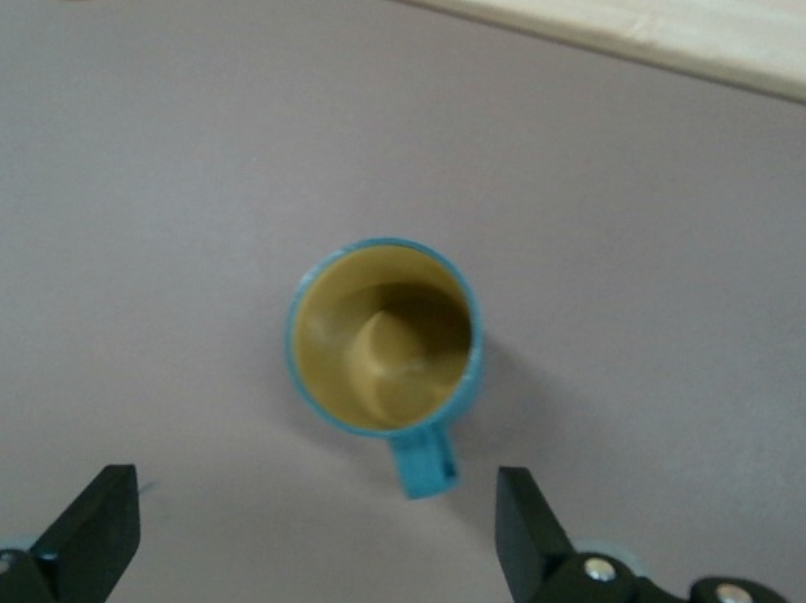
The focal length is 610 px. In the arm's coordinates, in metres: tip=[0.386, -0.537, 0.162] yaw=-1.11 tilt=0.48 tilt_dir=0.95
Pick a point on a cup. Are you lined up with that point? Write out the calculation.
Cup: at (384, 339)
Spot straight below the gripper: (414, 489)
Gap right in the picture ~ -0.014 m
Gap up in the picture ~ 0.080 m
Picture right, in the arm's axes = (cos(yaw), sin(yaw)) = (cos(-1.11), sin(-1.11)) = (0.445, -0.896)
Picture up, in the arm's axes = (-sin(yaw), cos(yaw)) = (0.896, 0.445)
Move = gap right * picture right + gap up * picture up = -0.014 * (0.445, -0.896) + 0.080 * (0.896, 0.445) = (0.065, 0.048) m
Goal = tip + move = (0.386, -0.537) + (0.065, 0.048) = (0.451, -0.489) m
Distance to move = sqrt(0.065**2 + 0.048**2) = 0.081 m
Lined up (within 0.02 m)? 0.081 >= 0.02, so no
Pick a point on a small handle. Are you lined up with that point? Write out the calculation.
Small handle: at (421, 453)
Spot straight below the gripper: (414, 489)
Gap right in the picture ~ 0.017 m
Gap up in the picture ~ 0.015 m
Picture right, in the arm's axes = (cos(yaw), sin(yaw)) = (cos(-1.11), sin(-1.11)) = (0.445, -0.896)
Picture up, in the arm's axes = (-sin(yaw), cos(yaw)) = (0.896, 0.445)
Move = gap right * picture right + gap up * picture up = 0.017 * (0.445, -0.896) + 0.015 * (0.896, 0.445) = (0.021, -0.009) m
Goal = tip + move = (0.386, -0.537) + (0.021, -0.009) = (0.407, -0.546) m
Distance to move = sqrt(0.021**2 + (-0.009)**2) = 0.023 m
Lined up (within 0.02 m)? 0.023 >= 0.02, so no
